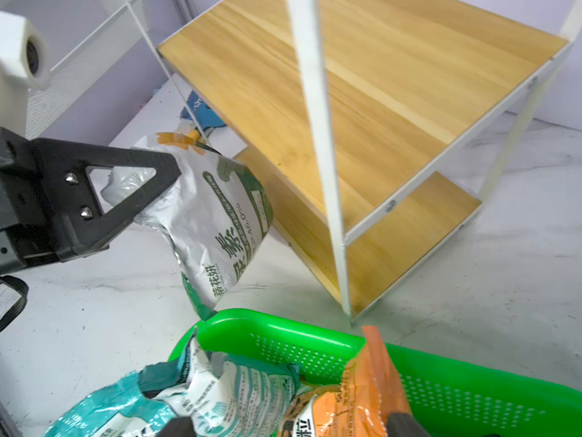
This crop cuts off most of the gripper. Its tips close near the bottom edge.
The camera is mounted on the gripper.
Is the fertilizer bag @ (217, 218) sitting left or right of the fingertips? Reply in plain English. Relative to the gripper, the fertilizer bag @ (217, 218) is on the left.
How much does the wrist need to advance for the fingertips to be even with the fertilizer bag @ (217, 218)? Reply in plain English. Ignoring sideways offset, the fertilizer bag @ (217, 218) is ahead of the fingertips along the gripper's axis by 16.0 cm.
